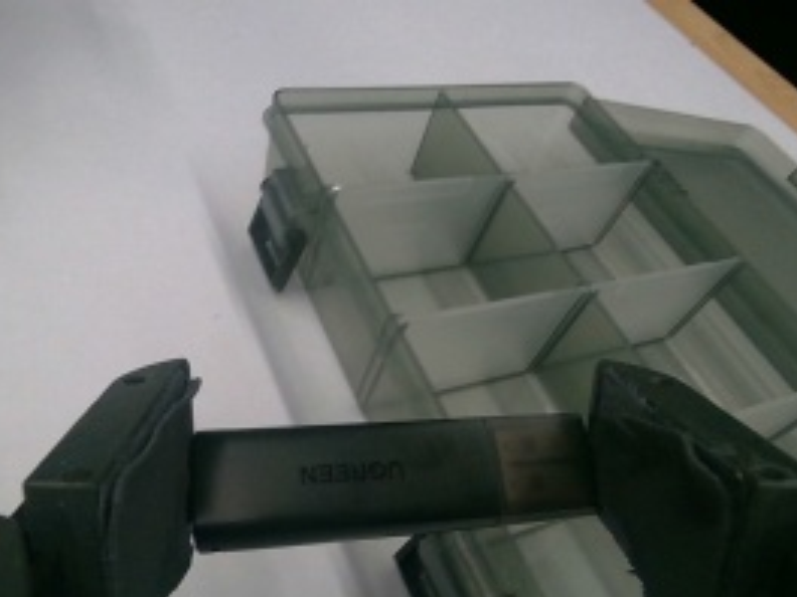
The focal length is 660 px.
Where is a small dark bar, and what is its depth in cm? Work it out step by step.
Pixel: (384, 480)
Opposite edges: (192, 493), (590, 465)
Span in pixels = sqrt((590 - 192)^2 + (493 - 465)^2) = 399 px
Actual span: about 5.2 cm
Depth = focal length * actual span / span in pixels = 660 * 5.2 / 399 = 8.6 cm
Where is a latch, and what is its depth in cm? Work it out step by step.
Pixel: (279, 230)
Opposite edges: (269, 180), (286, 281)
Span in pixels = sqrt((286 - 269)^2 + (281 - 180)^2) = 102 px
Actual span: about 3.1 cm
Depth = focal length * actual span / span in pixels = 660 * 3.1 / 102 = 20.1 cm
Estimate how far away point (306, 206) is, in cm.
19.1
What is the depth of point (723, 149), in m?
0.318
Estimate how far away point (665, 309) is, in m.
0.218
